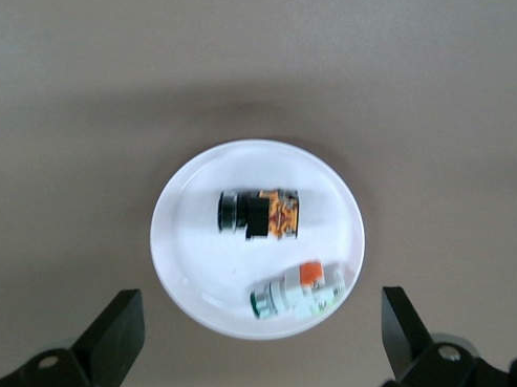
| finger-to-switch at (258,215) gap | 17.1 cm |
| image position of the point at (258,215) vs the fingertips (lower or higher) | higher |
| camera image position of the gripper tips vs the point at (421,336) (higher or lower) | higher |
